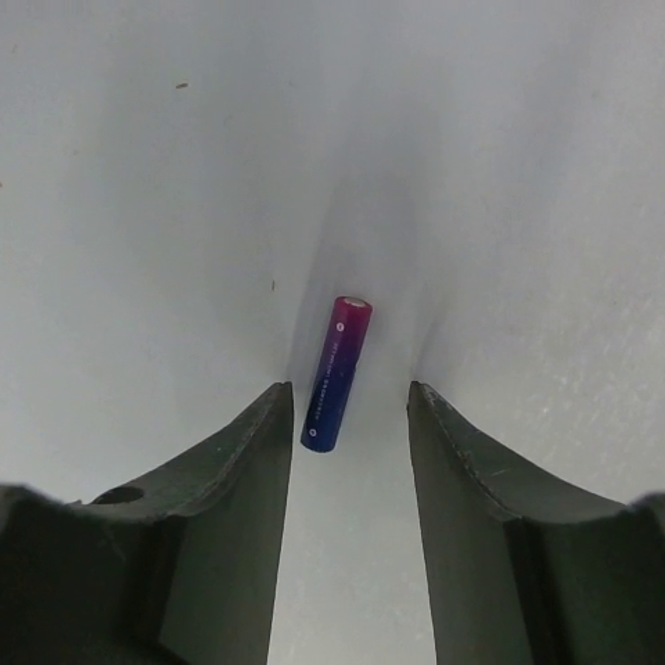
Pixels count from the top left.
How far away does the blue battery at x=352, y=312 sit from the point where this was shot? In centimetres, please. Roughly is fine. Somewhere near 14 cm.
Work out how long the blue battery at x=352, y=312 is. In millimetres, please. About 45 mm.
